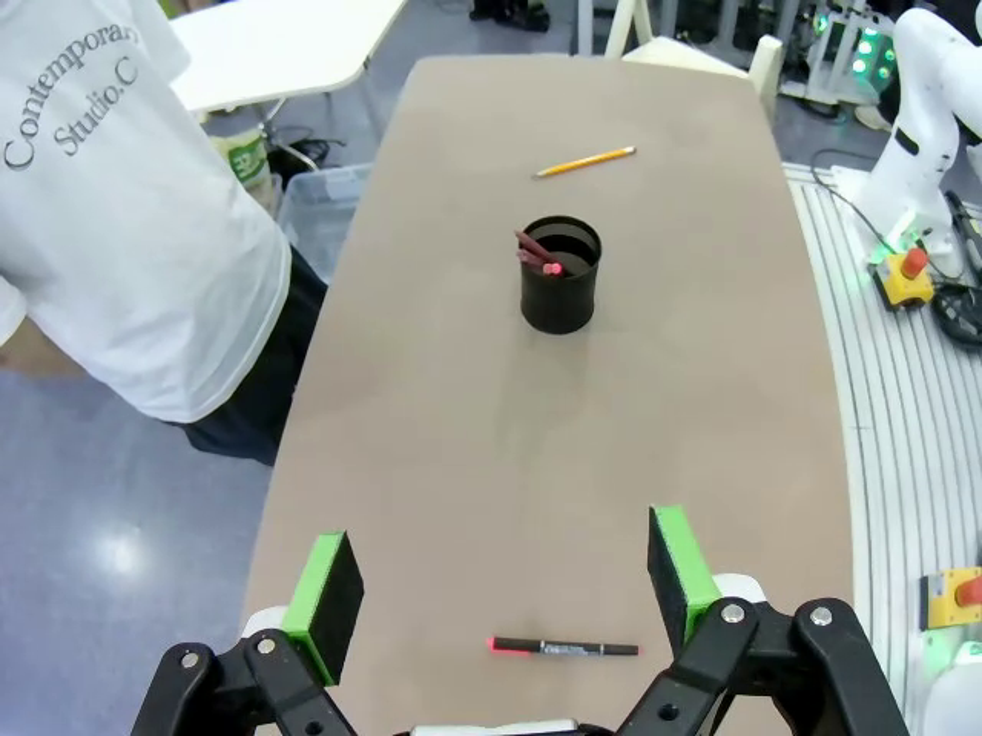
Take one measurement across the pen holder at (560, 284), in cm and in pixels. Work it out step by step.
Physical span ≈ 12.5 cm
Edge pixels: (550, 333), (566, 216)
Apparent span = √((566 − 550)² + (333 − 216)²) = 118 px
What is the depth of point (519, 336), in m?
0.601
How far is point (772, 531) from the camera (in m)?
0.483
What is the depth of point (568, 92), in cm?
80.2
